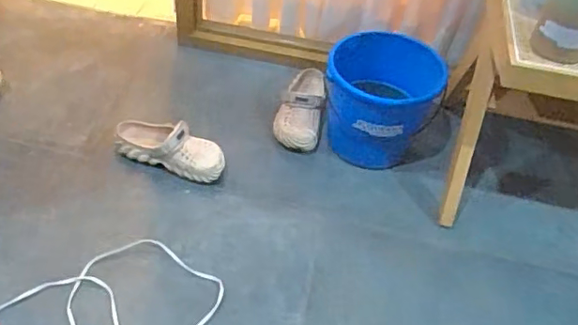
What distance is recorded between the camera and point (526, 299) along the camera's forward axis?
113.7 centimetres

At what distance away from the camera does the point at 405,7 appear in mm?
1666

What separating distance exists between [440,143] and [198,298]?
2.245 feet

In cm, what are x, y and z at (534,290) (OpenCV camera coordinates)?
(48.3, 24.8, 115.0)

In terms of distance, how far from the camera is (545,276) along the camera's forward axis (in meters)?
1.17

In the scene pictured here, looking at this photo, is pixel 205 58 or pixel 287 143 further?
pixel 205 58

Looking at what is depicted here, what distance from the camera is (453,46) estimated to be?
4.984ft

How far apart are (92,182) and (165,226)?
23.1 cm

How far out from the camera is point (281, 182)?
1.30 metres

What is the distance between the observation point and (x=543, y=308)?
1126mm

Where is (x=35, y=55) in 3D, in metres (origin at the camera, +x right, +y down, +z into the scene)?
(-0.770, -0.322, 1.561)

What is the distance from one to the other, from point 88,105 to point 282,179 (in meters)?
0.56

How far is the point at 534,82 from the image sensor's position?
94.7 centimetres

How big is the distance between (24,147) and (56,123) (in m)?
0.10

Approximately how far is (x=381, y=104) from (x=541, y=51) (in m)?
0.35

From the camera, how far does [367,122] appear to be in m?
1.22

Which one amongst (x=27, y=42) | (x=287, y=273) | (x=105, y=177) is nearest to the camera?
(x=287, y=273)

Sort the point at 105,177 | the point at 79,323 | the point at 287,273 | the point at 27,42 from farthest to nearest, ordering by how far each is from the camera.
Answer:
the point at 27,42 > the point at 105,177 > the point at 287,273 > the point at 79,323

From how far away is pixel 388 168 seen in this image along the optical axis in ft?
4.42

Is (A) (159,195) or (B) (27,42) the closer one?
(A) (159,195)

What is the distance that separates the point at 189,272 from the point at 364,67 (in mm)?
659

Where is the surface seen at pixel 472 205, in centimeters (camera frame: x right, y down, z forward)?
(41.3, 9.1, 128.5)
